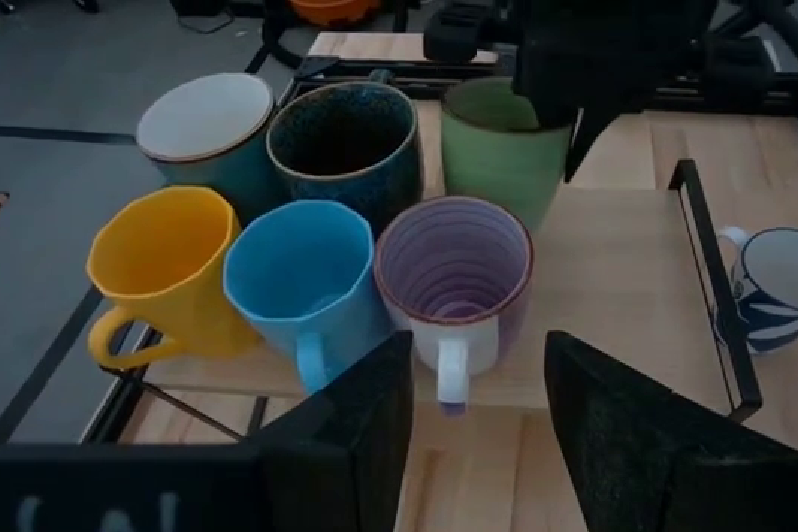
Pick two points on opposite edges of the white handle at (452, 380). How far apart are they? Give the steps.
Physical size ≈ 3.3 cm
Edges: (452, 338), (452, 404)
Size in pixels = 404 − 338 = 66 px
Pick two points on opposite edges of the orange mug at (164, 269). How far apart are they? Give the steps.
Physical size ≈ 10.8 cm
Edges: (155, 192), (174, 354)
Size in pixels = √((174 − 155)² + (354 − 192)²) = 163 px
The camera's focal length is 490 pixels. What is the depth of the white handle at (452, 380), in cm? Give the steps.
Distance = focal length × physical size ÷ size in pixels = 490 × 3.3 ÷ 66 = 24.5 cm
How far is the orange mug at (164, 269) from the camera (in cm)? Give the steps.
Distance = focal length × physical size ÷ size in pixels = 490 × 10.8 ÷ 163 = 32.5 cm
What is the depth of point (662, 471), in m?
0.062
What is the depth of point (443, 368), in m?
0.243
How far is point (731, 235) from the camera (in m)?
0.439
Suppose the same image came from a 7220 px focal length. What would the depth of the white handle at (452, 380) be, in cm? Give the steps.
Distance = focal length × physical size ÷ size in pixels = 7220 × 3.3 ÷ 66 = 361.0 cm
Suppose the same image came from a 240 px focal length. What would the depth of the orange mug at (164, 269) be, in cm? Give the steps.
Distance = focal length × physical size ÷ size in pixels = 240 × 10.8 ÷ 163 = 15.9 cm
